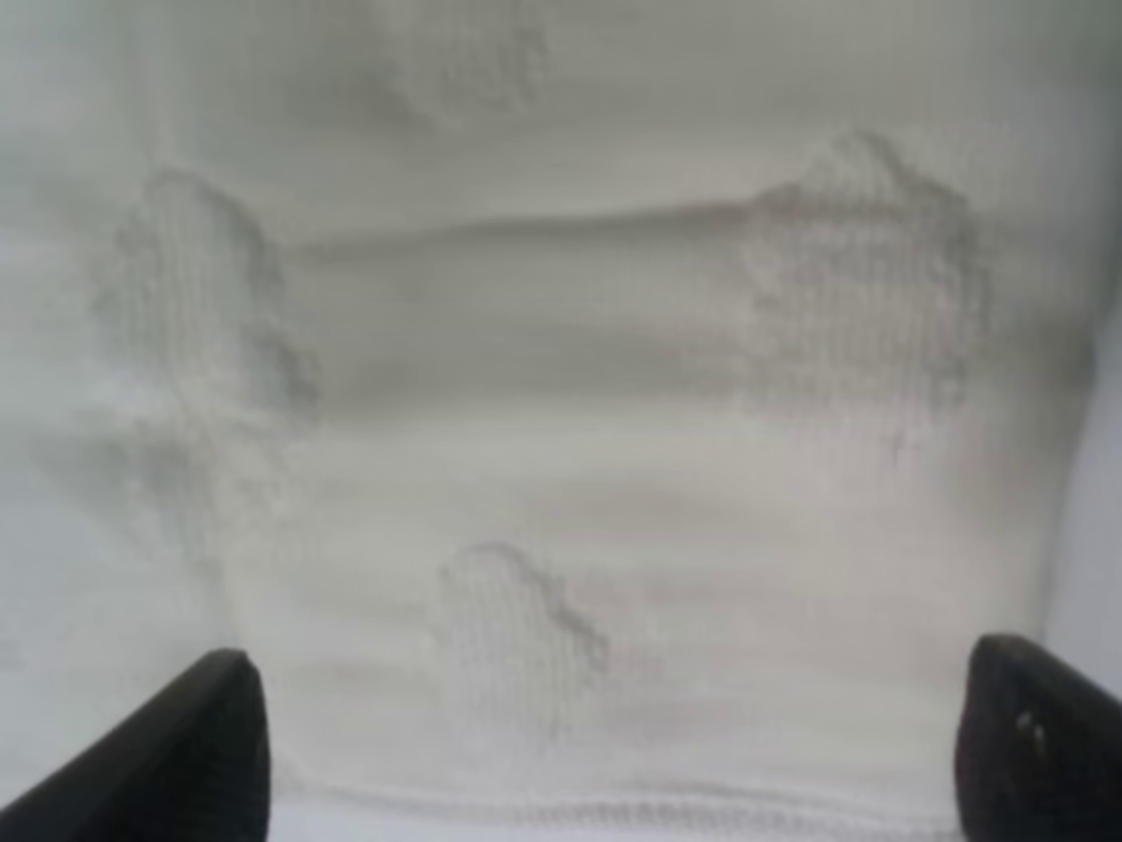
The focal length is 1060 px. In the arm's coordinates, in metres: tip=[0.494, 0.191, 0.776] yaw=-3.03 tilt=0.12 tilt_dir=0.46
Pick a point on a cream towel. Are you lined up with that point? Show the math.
Cream towel: pixel (579, 404)
Where the gripper would land: (616, 555)
Gap right in the picture ≈ -0.006 m
Gap up in the picture ≈ 0.023 m
Picture right, in the arm's axes = (cos(yaw), sin(yaw)) = (cos(-3.03), sin(-3.03)) = (-0.994, -0.111)
Picture up, in the arm's axes = (-sin(yaw), cos(yaw)) = (0.111, -0.994)
Move = gap right · picture right + gap up · picture up = -0.006 · (-0.994, -0.111) + 0.023 · (0.111, -0.994) = (0.009, -0.022) m
Goal = tip + move = (0.494, 0.191) + (0.009, -0.022) = (0.503, 0.169) m
Length of the move = √(0.009² + (-0.022)²) = 0.024 m
Lined up (within 0.02 m)? 0.024 ≥ 0.02, so no
